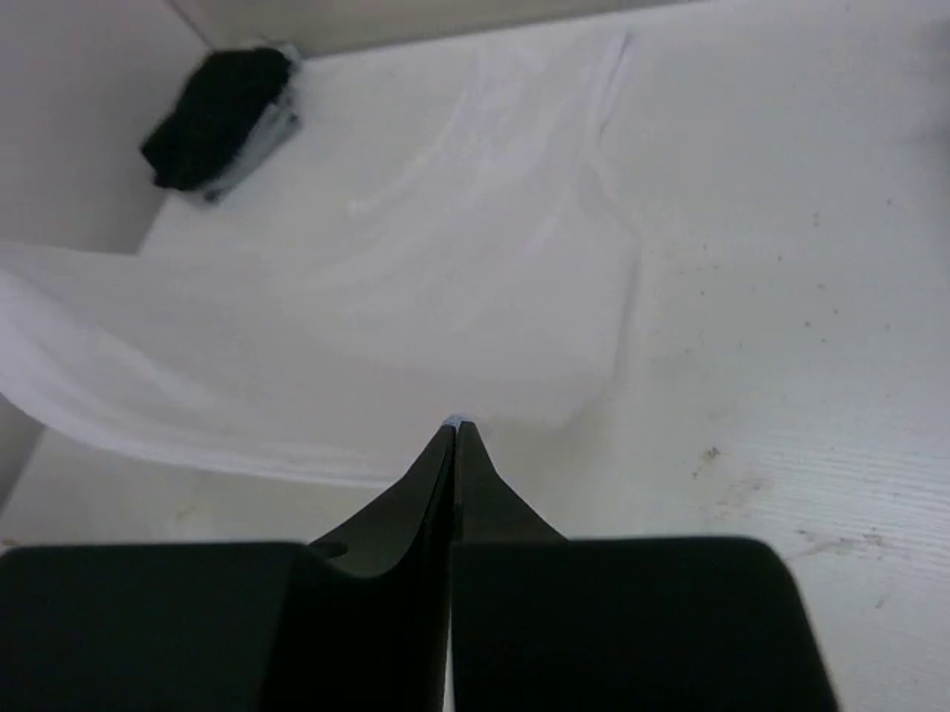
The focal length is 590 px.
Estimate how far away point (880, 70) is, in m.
0.440
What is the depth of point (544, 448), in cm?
42.7
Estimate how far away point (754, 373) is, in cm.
39.0
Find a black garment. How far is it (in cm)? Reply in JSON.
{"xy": [226, 95], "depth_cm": 71.1}
